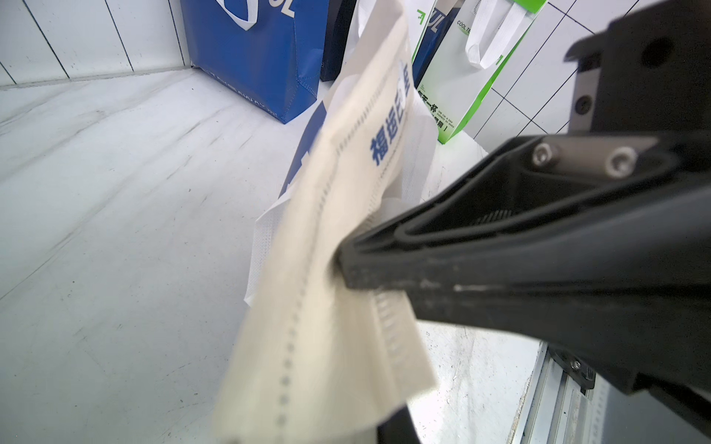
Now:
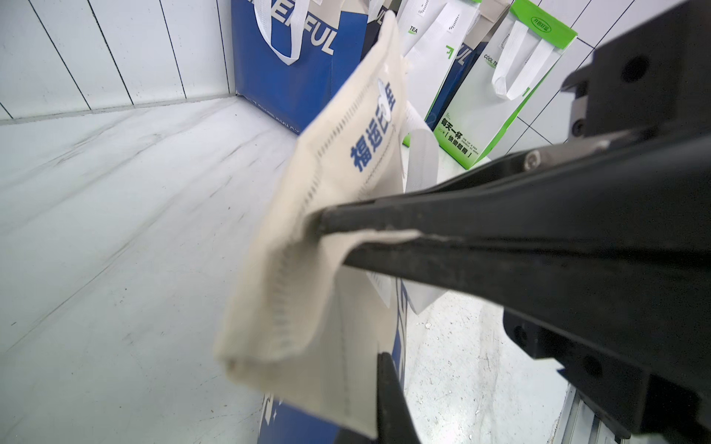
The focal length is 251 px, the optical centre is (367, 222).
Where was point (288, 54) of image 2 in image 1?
[245, 18]
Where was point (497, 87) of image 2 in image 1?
[470, 55]
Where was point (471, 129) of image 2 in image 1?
[446, 101]
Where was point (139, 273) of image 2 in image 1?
[88, 265]
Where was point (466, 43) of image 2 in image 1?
[438, 9]
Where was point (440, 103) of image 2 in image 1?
[415, 74]
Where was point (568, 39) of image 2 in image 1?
[540, 3]
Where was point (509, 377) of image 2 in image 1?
[485, 342]
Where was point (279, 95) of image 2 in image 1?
[240, 66]
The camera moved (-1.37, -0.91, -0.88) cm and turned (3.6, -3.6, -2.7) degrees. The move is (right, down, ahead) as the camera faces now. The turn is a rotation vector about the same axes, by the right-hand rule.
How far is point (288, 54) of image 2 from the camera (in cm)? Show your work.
Same point in image 1: (245, 18)
Lens distortion: small, but non-square pixels can throw off triangulation
Depth ≈ 37.3 cm
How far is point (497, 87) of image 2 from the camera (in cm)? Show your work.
Same point in image 1: (470, 55)
Lens distortion: small, but non-square pixels can throw off triangulation
Depth ≈ 45.7 cm
